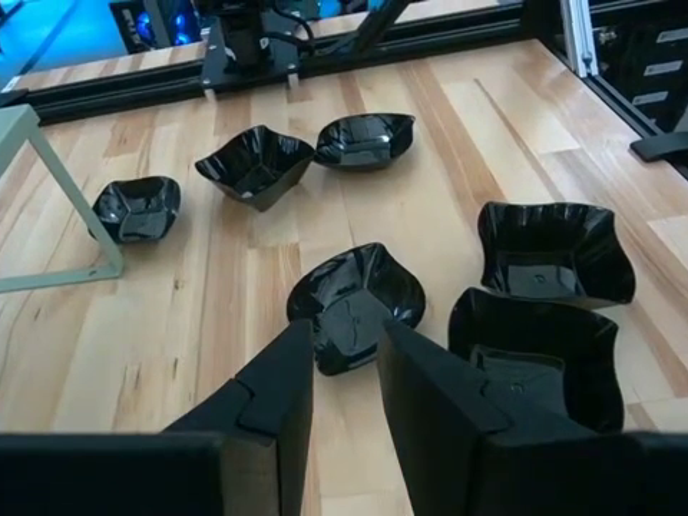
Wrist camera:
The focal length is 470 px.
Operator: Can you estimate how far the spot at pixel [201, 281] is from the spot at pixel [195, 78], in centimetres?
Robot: 35.4 centimetres.
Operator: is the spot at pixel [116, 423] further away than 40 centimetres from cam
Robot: Nope.
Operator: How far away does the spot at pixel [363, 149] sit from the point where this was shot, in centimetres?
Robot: 44.0 centimetres.
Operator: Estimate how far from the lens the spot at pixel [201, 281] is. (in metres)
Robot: 0.368 metres.
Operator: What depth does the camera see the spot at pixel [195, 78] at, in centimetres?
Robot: 59.8 centimetres.
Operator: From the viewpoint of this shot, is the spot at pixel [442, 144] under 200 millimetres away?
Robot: Nope.
